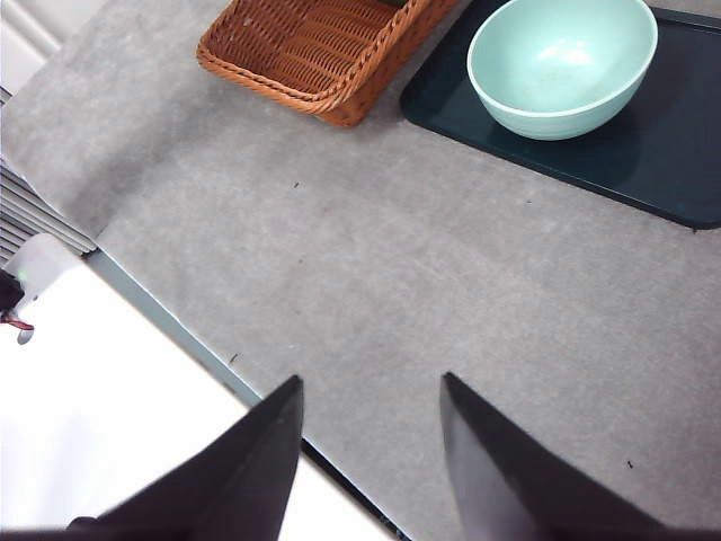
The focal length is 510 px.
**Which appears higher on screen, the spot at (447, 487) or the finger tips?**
In the camera image, the finger tips appear higher than the spot at (447, 487).

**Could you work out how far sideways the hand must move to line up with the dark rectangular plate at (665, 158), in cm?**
Something like 19.7 centimetres to the right.

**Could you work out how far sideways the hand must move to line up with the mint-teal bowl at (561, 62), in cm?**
Something like 14.7 centimetres to the right.

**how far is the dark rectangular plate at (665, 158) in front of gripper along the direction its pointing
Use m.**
About 0.241 metres, forward only.

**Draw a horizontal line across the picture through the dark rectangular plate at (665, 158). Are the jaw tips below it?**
Yes.

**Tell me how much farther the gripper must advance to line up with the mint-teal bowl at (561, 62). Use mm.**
About 319 millimetres, forward only.

